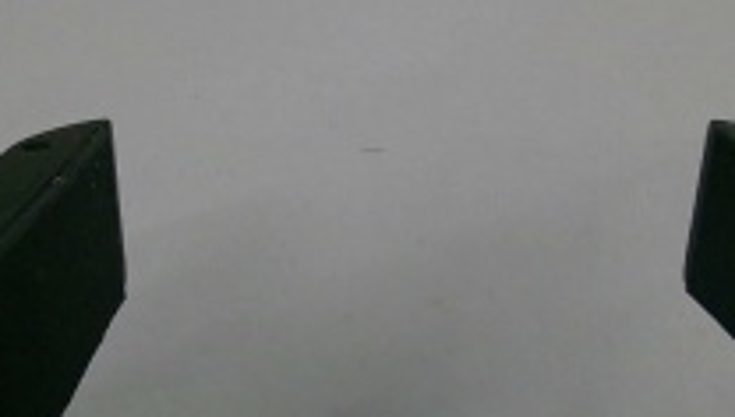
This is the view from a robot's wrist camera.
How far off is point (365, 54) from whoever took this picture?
0.183 metres
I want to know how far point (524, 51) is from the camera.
0.186 metres
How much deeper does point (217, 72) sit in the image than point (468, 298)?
0.028 metres
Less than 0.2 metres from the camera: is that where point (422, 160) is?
yes
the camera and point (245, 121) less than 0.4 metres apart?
yes
